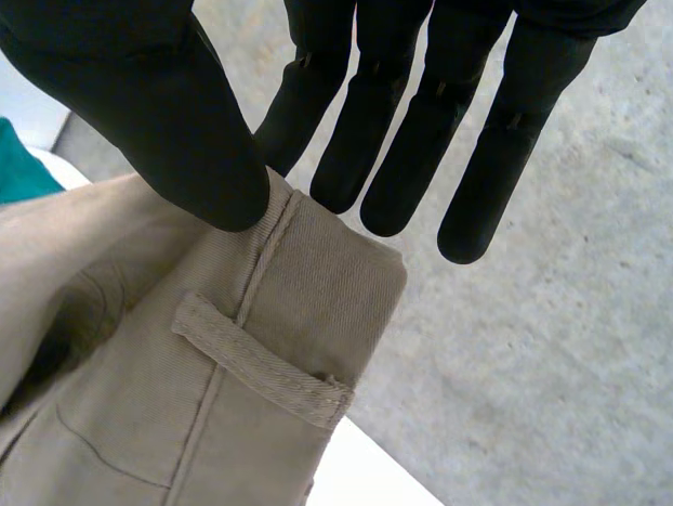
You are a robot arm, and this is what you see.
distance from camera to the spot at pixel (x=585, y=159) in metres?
0.588 metres.
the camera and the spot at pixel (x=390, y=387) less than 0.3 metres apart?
No.
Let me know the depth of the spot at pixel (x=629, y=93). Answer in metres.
0.568 metres.
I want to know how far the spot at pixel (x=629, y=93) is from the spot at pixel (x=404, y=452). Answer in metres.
0.615 metres.
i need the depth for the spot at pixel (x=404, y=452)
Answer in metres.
0.688 metres.
